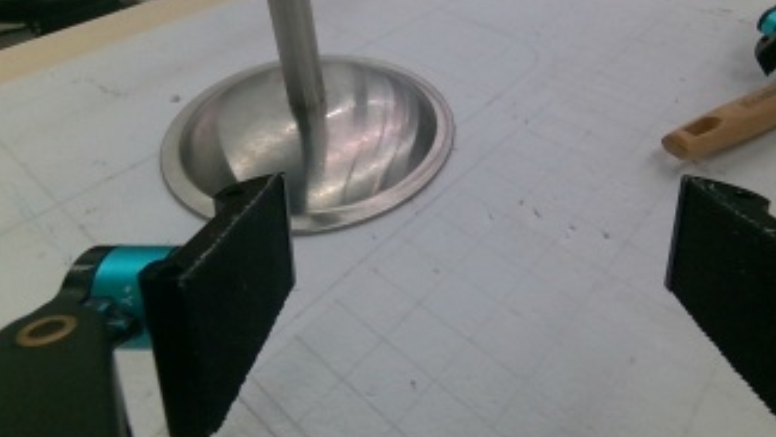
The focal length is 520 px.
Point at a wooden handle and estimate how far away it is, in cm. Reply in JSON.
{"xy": [765, 108], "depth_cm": 26.2}
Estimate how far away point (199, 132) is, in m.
0.262
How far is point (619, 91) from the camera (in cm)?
30.6
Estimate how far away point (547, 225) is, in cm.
22.6
